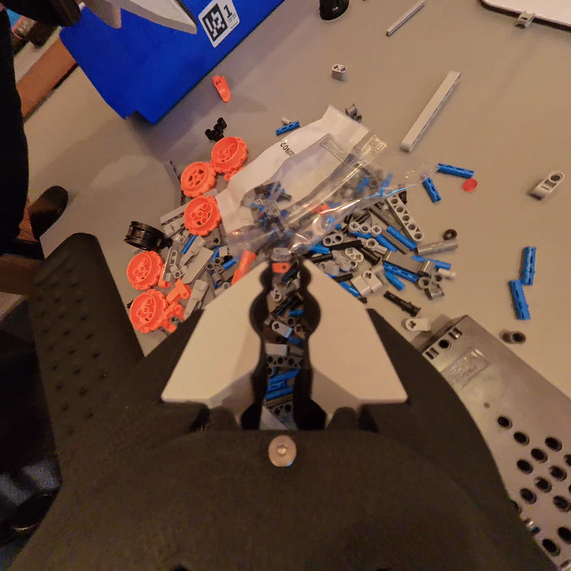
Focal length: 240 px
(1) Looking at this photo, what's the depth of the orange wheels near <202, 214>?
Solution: 0.227 m.
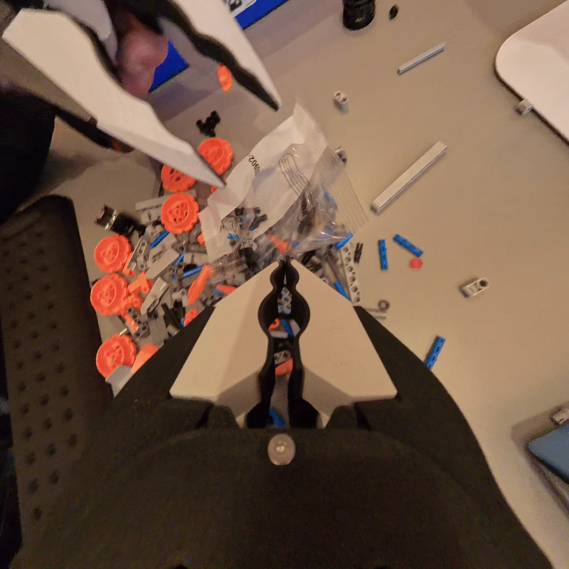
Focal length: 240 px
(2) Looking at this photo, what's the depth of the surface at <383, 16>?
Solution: 0.224 m.
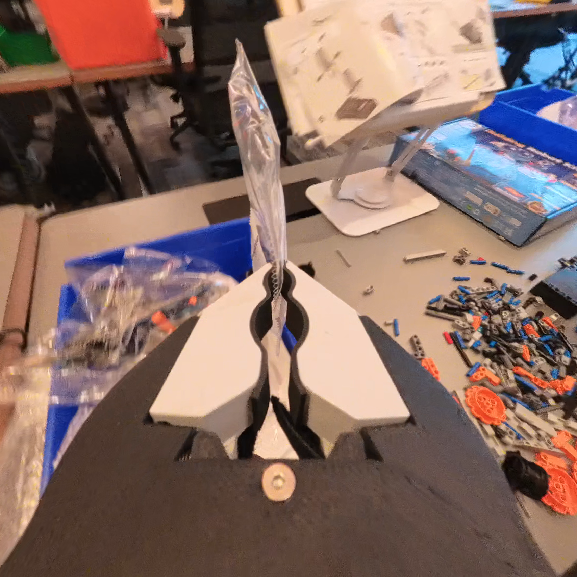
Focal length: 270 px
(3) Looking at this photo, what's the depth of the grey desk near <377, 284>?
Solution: 0.413 m.
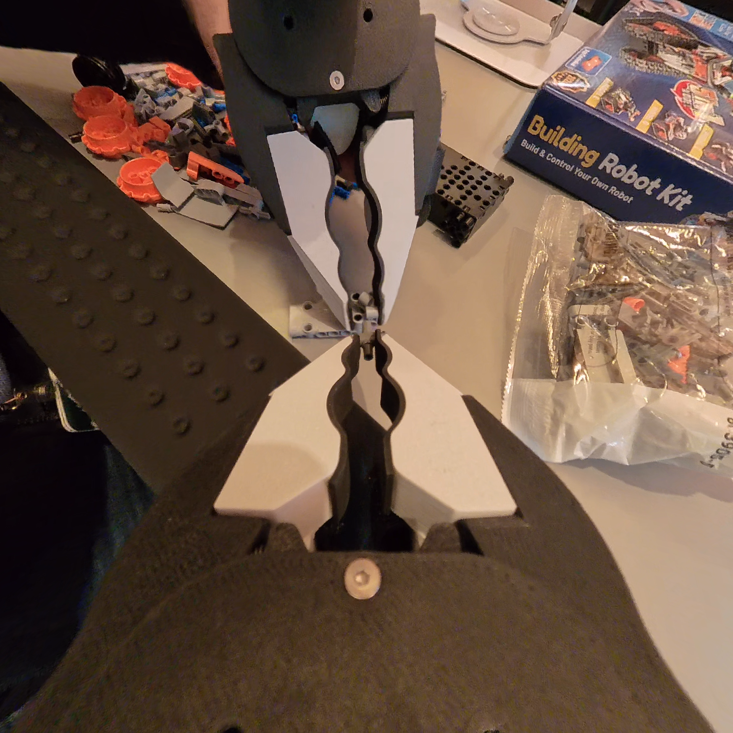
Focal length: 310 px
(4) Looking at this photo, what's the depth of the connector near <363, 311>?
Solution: 0.190 m.
